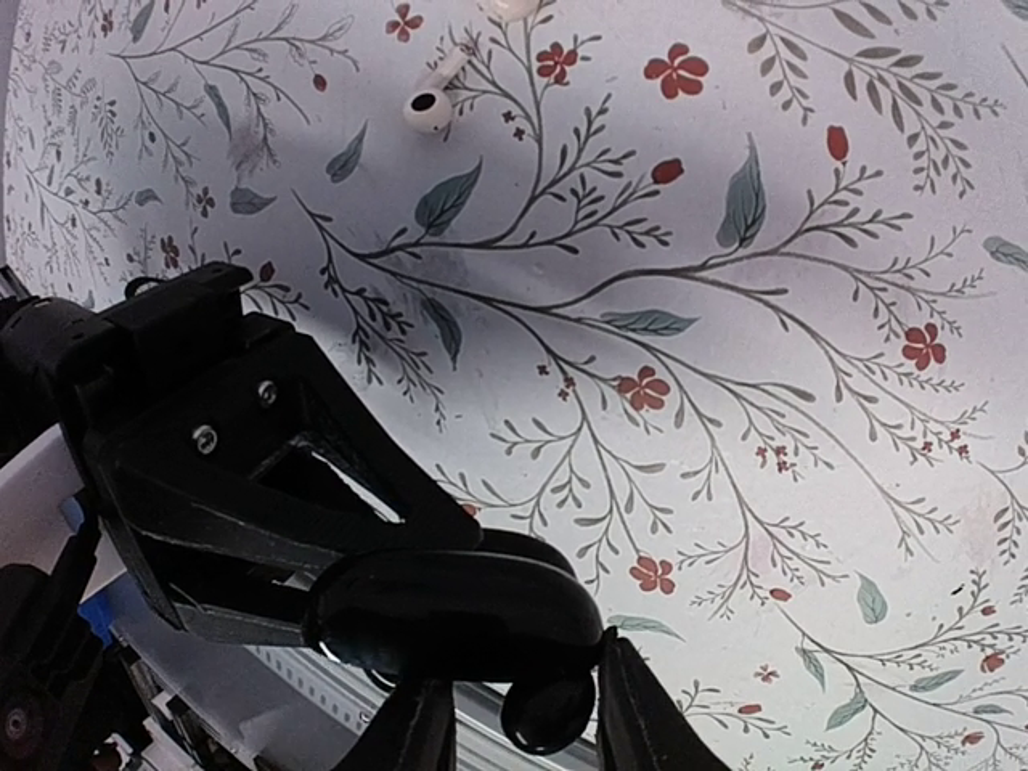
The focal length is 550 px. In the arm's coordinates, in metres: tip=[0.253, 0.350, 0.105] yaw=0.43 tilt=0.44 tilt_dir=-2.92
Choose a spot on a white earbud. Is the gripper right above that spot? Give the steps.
White earbud: pixel (429, 108)
Spot straight below the gripper: (522, 663)
Error right in the picture ≈ -0.063 m
Error up in the picture ≈ 0.108 m
Picture right, in the arm's axes = (cos(yaw), sin(yaw)) = (cos(0.43), sin(0.43)) = (0.909, 0.417)
Picture up, in the arm's axes = (-sin(yaw), cos(yaw)) = (-0.417, 0.909)
Move = error right · picture right + error up · picture up = -0.063 · (0.909, 0.417) + 0.108 · (-0.417, 0.909) = (-0.102, 0.072) m
New position = tip + move = (0.253, 0.350) + (-0.102, 0.072) = (0.151, 0.422) m
Length of the move = √((-0.102)² + 0.072²) = 0.125 m
Lined up (within 0.02 m)? 0.125 ≥ 0.02, so no
